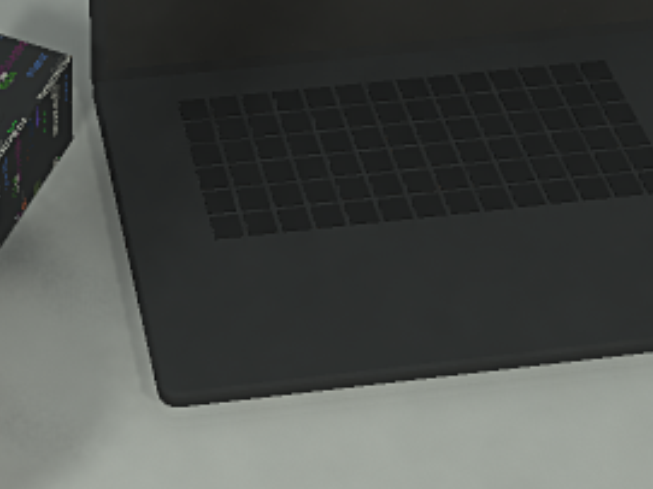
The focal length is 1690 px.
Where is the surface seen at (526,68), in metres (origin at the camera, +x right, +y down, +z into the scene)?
(0.120, -0.107, 1.041)

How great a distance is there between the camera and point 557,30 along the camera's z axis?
3.478ft

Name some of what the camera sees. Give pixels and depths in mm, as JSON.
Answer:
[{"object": "laptop", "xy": [391, 42], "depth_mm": 1033}]

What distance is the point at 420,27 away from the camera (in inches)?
40.62

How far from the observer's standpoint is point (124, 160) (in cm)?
95.5

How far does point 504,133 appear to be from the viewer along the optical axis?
100.0 cm

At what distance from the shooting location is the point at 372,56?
103.7 cm

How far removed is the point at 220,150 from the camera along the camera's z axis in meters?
0.97

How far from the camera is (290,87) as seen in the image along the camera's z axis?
1010 mm

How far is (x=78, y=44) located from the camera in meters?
1.04
